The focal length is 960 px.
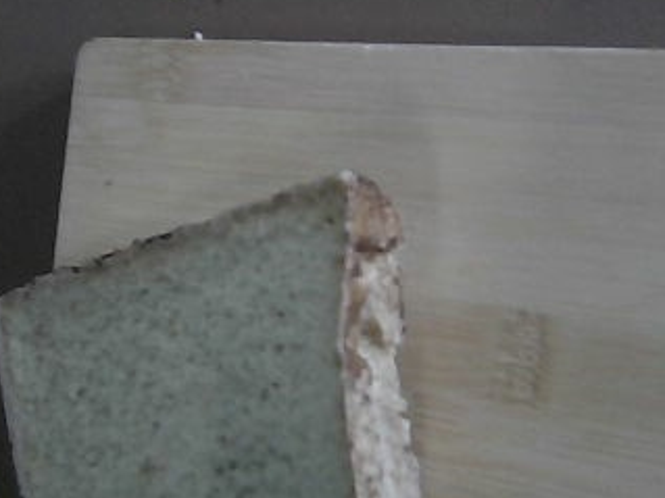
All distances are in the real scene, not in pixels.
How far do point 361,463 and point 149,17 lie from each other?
0.142m

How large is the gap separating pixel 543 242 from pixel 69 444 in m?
0.103

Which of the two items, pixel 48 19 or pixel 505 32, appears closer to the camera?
pixel 505 32

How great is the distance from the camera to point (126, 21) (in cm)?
25.1

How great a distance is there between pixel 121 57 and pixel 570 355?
0.131 meters

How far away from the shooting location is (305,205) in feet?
0.540

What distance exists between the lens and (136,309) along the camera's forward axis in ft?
0.586

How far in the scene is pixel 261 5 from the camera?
23.8cm

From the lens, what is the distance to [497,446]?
20.0 centimetres

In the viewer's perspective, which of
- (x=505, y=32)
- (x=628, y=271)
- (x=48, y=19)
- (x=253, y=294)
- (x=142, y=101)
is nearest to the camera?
(x=253, y=294)

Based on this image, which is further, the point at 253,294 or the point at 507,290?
the point at 507,290

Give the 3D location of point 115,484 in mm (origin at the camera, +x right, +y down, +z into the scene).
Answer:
(-40, 44, 178)

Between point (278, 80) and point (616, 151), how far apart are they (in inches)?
3.09

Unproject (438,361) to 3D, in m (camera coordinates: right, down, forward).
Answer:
(0.023, 0.024, 0.206)

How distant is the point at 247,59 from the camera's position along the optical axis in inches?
9.06

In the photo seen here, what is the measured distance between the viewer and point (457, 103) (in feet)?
0.693

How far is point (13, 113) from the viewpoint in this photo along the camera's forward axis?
25.9 cm

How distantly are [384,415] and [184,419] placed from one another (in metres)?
0.036

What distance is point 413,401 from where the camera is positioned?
0.207 meters

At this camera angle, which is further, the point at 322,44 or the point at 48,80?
the point at 48,80

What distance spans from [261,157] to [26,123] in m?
0.074

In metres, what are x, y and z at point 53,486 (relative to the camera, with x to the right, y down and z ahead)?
(-0.054, 0.046, 0.185)

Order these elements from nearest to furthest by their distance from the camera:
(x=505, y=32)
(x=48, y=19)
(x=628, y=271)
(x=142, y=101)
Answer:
(x=628, y=271)
(x=505, y=32)
(x=142, y=101)
(x=48, y=19)
